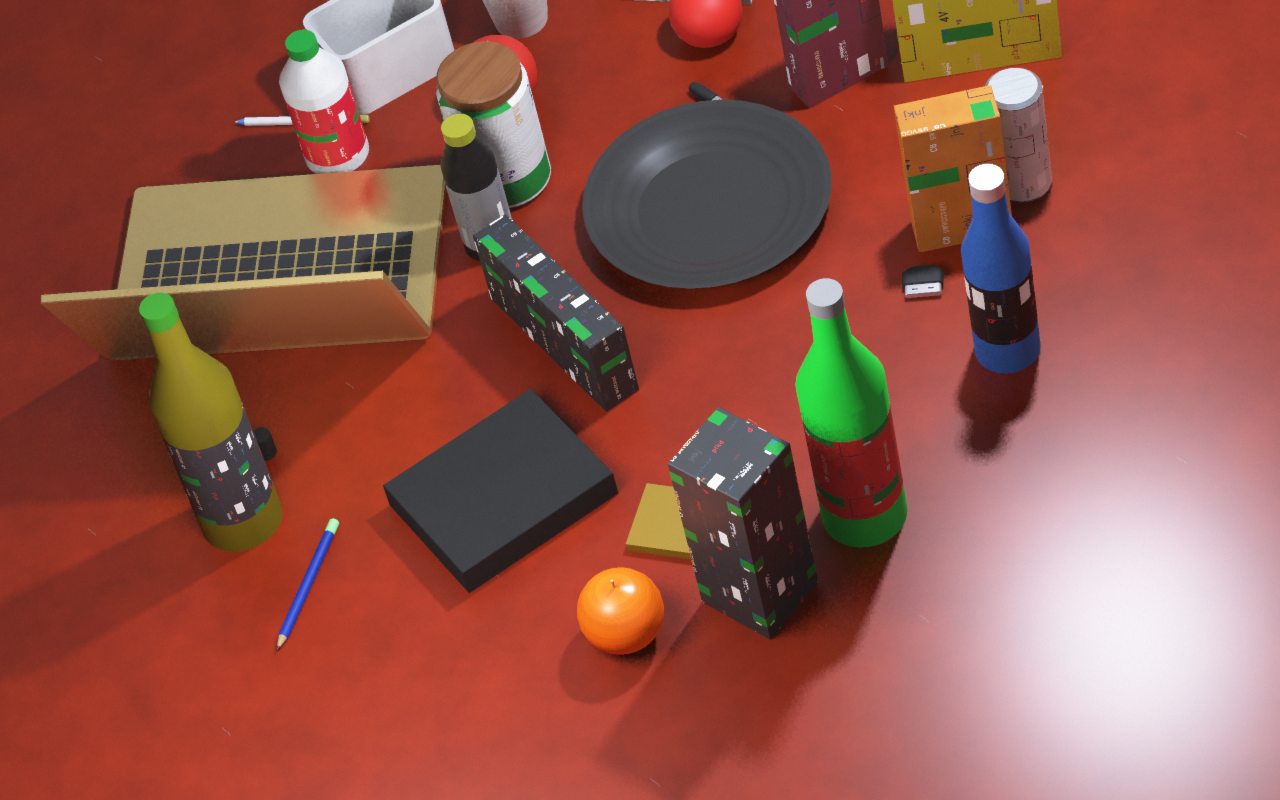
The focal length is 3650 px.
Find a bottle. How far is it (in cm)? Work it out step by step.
Location: (208, 436)
Edge pixels: (162, 437), (242, 405)
Span in the image = √((242 − 162)² + (437 − 405)²) = 86 px
Physical span ≈ 7.5 cm
Depth = focal length × physical span ÷ span in the image = 3650 × 7.5 ÷ 86 = 318.3 cm
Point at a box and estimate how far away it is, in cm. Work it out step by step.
Location: (744, 522)
Edge pixels: (686, 537), (802, 508)
Span in the image = √((802 − 686)² + (537 − 508)²) = 120 px
Physical span ≈ 10.1 cm
Depth = focal length × physical span ÷ span in the image = 3650 × 10.1 ÷ 120 = 307.2 cm
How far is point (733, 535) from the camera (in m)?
3.050
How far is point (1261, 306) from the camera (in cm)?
329.5
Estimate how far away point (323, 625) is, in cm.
323.6
